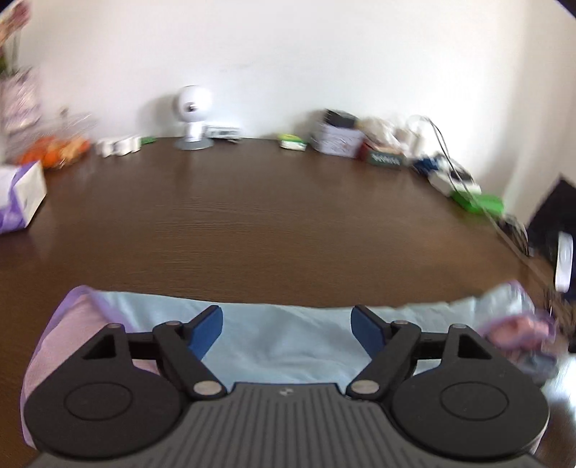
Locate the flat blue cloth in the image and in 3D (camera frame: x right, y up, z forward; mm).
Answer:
[288,342], at (0, -78, 205)

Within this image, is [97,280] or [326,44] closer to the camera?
[97,280]

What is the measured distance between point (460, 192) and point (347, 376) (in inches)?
19.89

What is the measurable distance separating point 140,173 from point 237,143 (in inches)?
9.47

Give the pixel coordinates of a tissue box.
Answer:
[22,196]

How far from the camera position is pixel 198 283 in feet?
0.81

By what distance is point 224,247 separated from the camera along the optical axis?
0.29 meters

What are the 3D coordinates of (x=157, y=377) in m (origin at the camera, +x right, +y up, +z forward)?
(-0.036, -0.036, 0.061)

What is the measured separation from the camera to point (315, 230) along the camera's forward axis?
0.34 m

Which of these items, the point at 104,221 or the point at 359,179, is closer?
the point at 104,221

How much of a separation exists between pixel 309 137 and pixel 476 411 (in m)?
0.67

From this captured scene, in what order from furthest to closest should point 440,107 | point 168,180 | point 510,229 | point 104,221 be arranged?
point 440,107 → point 510,229 → point 168,180 → point 104,221

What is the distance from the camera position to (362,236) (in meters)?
0.35

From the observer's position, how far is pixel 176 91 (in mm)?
521

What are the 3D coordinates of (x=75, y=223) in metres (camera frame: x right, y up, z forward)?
(-0.288, 0.028, 0.280)

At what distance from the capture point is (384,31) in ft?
1.57

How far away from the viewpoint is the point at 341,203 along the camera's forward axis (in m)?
0.41

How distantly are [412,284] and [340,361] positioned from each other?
0.14 metres

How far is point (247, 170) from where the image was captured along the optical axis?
18.13 inches
